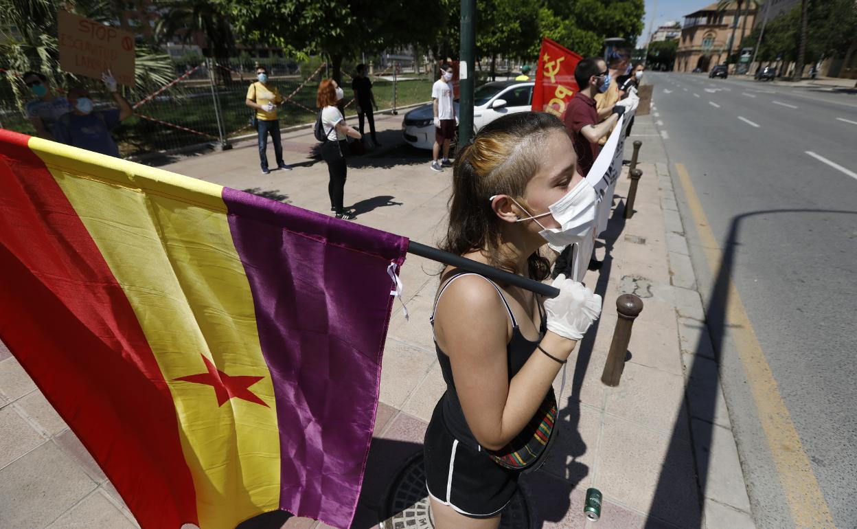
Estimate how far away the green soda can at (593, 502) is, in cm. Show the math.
Opposite edges: (595, 488), (591, 520)
True size: about 17.0 cm
Apparent size = sqrt((595 - 591)^2 + (520 - 488)^2) = 32 px
Focal length: about 430 px
Depth = focal length * true size / apparent size = 430 * 17.0 / 32 = 228.4 cm
